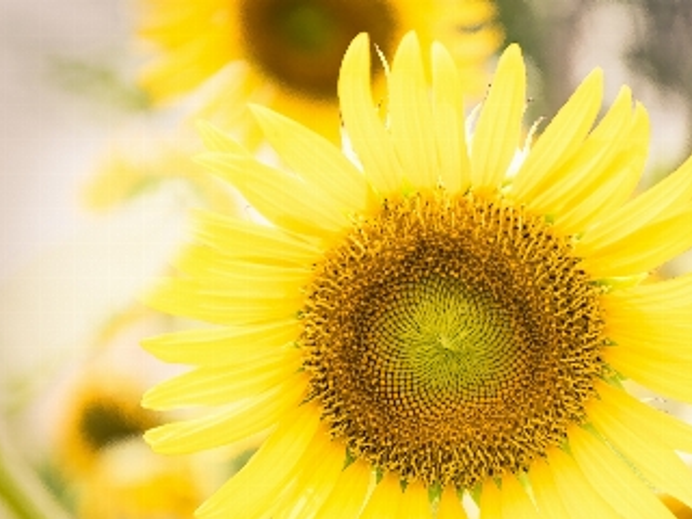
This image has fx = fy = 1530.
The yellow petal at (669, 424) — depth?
about 48.9 centimeters
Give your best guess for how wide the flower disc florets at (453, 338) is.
about 9.6 centimeters
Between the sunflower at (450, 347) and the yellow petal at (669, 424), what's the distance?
about 7.6 centimeters
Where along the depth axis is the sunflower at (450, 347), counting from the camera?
about 50.3 centimeters
